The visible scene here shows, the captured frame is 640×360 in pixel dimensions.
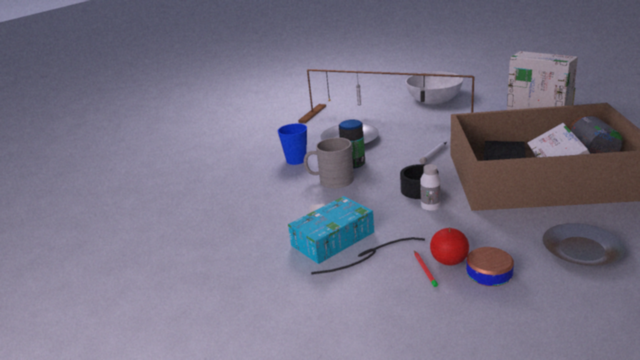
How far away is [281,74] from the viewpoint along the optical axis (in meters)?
2.345

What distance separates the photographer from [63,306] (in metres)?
1.058

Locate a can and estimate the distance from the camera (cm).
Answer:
[490, 266], 97.8 cm

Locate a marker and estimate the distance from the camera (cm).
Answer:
[432,153], 146.9 cm

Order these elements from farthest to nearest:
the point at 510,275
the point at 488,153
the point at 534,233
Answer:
the point at 488,153 → the point at 534,233 → the point at 510,275

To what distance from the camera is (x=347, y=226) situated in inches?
43.91

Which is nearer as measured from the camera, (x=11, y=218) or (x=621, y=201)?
(x=621, y=201)

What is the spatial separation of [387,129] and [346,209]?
58.4 cm

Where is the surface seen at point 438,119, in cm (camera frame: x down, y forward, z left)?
(-19.4, 171.1, -38.2)

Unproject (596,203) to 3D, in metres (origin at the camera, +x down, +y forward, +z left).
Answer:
(0.052, 1.189, -0.616)

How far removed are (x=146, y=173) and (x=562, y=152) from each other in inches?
44.48

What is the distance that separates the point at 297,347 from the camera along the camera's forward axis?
897 millimetres

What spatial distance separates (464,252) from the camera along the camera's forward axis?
3.335 feet

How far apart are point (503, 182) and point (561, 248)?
0.193 metres

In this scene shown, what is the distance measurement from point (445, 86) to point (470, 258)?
1.035 metres

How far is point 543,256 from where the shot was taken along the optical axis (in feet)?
3.424

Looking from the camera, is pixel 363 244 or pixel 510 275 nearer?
pixel 510 275

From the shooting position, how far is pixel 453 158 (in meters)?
1.433

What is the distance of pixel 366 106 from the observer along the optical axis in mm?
1882

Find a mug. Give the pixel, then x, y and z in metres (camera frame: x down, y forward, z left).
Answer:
(333, 162), at (-0.044, 1.341, -0.033)
